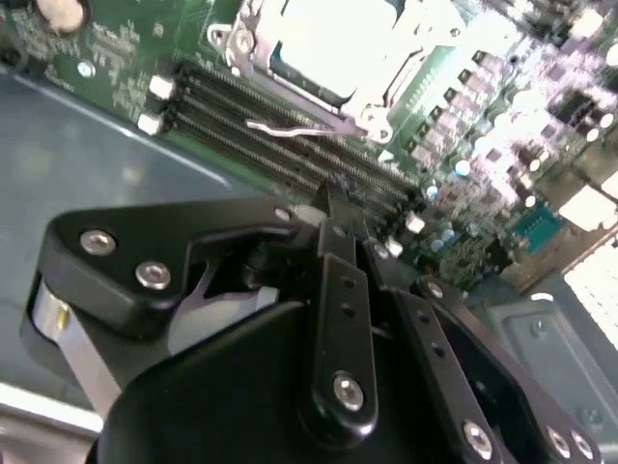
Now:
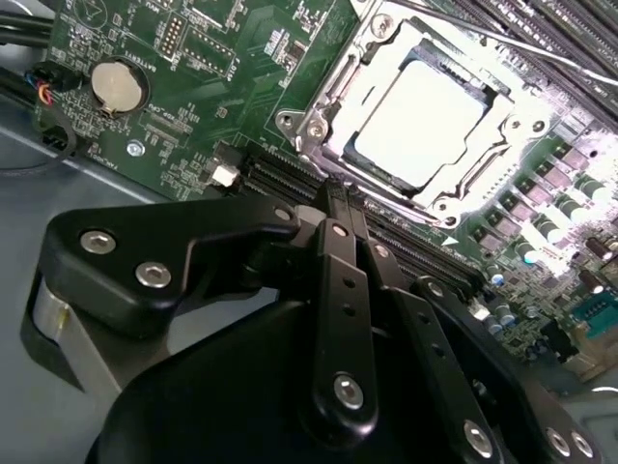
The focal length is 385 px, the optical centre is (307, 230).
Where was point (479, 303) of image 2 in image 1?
[415, 215]
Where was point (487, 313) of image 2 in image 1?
[422, 223]
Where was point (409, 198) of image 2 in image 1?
[339, 109]
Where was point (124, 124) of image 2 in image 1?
[73, 44]
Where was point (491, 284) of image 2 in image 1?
[425, 196]
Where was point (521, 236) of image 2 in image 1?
[454, 149]
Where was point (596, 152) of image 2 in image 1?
[516, 57]
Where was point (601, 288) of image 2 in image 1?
[533, 200]
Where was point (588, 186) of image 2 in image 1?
[512, 93]
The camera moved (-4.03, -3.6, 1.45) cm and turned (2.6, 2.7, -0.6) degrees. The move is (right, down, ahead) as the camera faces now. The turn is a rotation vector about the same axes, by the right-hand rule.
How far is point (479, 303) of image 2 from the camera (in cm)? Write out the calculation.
Match in image 1: (415, 215)
Lens distortion: small
With the camera's turn undone = (415, 215) rotated by (-2.6, -2.7, 0.6) degrees = (396, 234)
Shift in x = 396 - 479 = -83 px
Pixels from centre = 396 - 307 = 89 px
Depth = (focal length * move right - pixels from centre * move ahead) / shift = (385 * (-4.03) - 89 * 1.45) / (-83) = (-1551.55 - 129.05) / (-83) = -1680.6 / (-83) = 20.2 cm
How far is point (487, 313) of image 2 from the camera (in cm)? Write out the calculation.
Match in image 1: (422, 223)
Lens distortion: small
With the camera's turn undone = (422, 223) rotated by (-2.6, -2.7, 0.6) degrees = (402, 242)
Shift in x = 402 - 487 = -85 px
Pixels from centre = 402 - 307 = 95 px
Depth = (focal length * move right - pixels from centre * move ahead) / shift = (385 * (-4.03) - 95 * 1.45) / (-85) = (-1551.55 - 137.75) / (-85) = -1689.3 / (-85) = 19.9 cm
